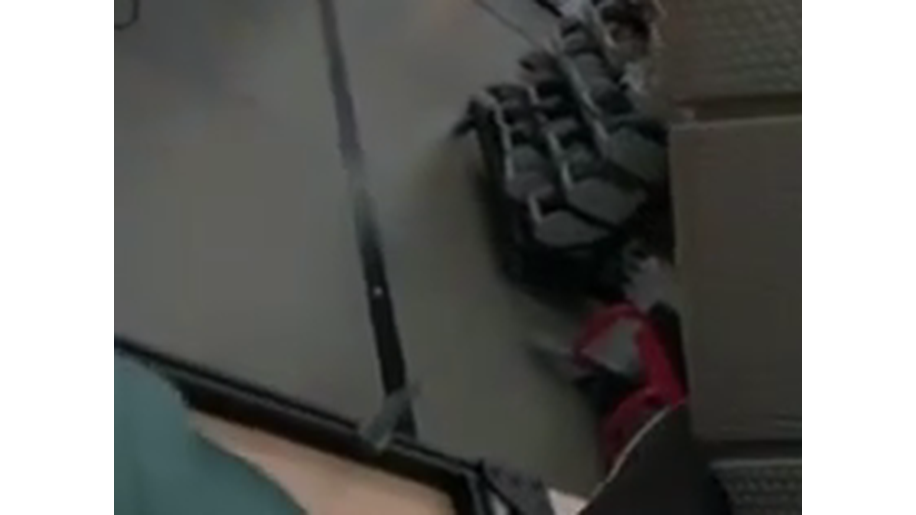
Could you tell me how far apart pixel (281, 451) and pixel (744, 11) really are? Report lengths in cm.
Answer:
63.3 centimetres
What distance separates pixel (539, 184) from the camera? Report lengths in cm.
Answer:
317.5 centimetres
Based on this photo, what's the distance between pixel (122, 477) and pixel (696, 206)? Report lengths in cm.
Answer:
24.0 centimetres
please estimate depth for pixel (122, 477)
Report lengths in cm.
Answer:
29.1 centimetres
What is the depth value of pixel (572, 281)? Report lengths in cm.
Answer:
330.8 centimetres
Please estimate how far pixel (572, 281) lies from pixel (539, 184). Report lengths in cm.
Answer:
34.1 centimetres
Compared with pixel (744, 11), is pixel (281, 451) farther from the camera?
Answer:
yes
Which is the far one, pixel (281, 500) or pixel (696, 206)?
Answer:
pixel (281, 500)
